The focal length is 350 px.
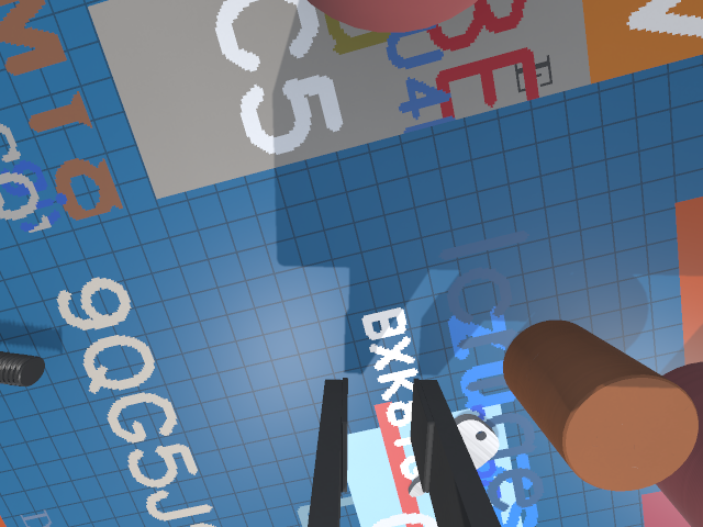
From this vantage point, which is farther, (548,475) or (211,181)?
(548,475)

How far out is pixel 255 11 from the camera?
103mm

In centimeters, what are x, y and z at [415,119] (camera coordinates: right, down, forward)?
(2.0, -4.5, 10.8)

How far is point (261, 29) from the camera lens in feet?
0.340

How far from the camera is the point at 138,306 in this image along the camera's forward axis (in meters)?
0.122

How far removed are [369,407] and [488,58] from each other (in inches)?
4.87

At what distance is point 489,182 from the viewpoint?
0.367 feet

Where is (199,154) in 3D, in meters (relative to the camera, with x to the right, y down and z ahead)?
(-0.049, -0.035, 0.111)

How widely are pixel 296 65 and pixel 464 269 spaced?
0.085 meters

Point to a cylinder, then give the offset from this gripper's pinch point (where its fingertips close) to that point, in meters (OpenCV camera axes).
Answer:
[600, 406], offset (0.053, -0.009, -0.020)

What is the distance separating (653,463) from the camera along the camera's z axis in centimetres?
8.9

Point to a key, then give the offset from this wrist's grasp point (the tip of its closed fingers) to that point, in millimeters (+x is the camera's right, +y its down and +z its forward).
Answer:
(475,443), offset (37, 22, 22)

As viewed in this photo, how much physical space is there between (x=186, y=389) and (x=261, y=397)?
2.8cm

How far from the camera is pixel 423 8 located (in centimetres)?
9.1

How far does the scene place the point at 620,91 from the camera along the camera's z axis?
0.347 ft

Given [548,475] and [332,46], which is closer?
[332,46]

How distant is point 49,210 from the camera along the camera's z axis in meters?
0.116

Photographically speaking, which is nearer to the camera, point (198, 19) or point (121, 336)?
point (198, 19)

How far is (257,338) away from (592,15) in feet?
0.481
